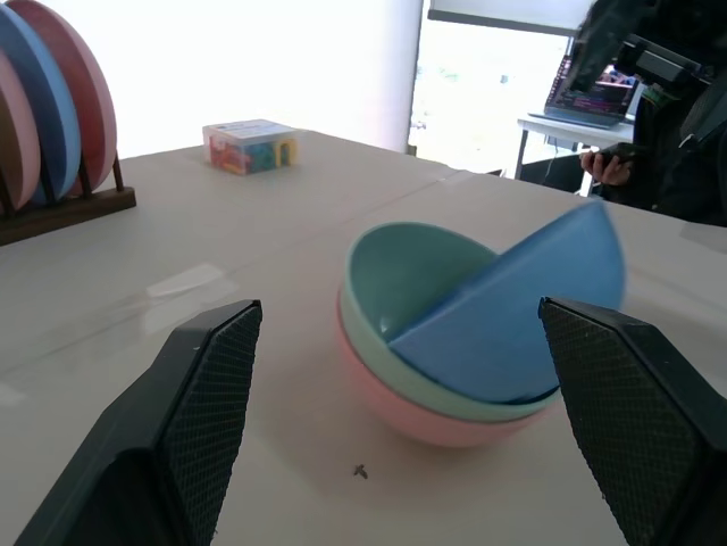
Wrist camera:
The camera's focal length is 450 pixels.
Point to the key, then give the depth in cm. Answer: Can't see any key
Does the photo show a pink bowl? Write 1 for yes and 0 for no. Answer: 1
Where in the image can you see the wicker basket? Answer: Not in the image
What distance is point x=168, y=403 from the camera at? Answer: Approx. 6.1cm
